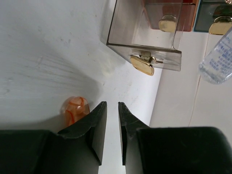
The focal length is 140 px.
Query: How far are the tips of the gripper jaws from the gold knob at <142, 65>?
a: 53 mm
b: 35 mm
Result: a
